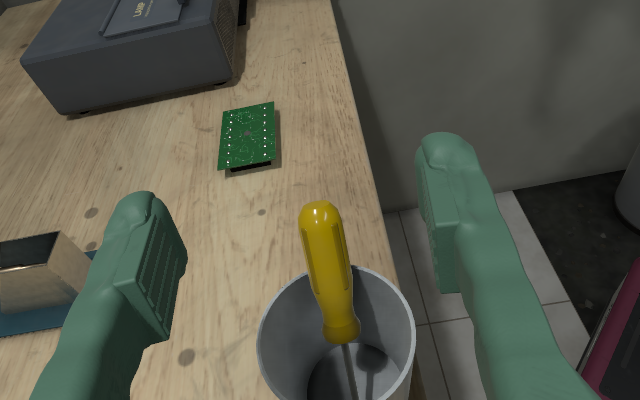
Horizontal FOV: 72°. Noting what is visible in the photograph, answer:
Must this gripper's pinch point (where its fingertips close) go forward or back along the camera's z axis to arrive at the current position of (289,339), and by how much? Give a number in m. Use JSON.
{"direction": "forward", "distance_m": 0.110}

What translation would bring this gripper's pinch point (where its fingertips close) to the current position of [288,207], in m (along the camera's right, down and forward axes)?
(-0.020, 0.005, 0.245)

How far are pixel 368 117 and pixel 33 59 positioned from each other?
31.62 inches

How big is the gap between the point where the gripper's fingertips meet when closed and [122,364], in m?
0.063

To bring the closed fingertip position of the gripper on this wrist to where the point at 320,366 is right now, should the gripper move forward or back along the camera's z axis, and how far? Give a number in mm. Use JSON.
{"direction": "forward", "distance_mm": 146}

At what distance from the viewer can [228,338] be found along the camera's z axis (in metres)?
0.308

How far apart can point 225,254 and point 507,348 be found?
310mm

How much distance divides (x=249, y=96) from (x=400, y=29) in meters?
0.596

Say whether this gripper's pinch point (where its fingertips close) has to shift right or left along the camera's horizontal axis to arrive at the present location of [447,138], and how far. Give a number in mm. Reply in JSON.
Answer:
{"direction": "right", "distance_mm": 42}

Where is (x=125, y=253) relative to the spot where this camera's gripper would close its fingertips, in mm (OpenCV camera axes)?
(-42, 12, -24)

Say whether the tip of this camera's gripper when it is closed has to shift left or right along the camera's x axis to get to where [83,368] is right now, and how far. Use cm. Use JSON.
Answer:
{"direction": "left", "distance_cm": 3.7}

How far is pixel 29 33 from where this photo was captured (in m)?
0.752

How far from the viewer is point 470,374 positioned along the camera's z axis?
3.500 feet

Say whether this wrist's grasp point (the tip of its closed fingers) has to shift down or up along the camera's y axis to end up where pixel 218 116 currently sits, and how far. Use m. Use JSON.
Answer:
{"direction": "up", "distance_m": 0.095}

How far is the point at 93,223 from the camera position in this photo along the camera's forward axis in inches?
16.18

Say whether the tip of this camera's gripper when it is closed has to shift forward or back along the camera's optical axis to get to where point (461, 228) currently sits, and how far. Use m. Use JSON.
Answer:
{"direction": "back", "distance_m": 0.041}

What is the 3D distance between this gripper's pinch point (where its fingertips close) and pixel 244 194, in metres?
0.272

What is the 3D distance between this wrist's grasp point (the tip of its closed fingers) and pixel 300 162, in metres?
0.282

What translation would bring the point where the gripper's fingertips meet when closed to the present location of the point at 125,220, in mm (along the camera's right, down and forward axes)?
(-47, 4, -13)

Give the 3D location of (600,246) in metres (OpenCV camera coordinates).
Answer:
(0.786, 0.130, 1.228)
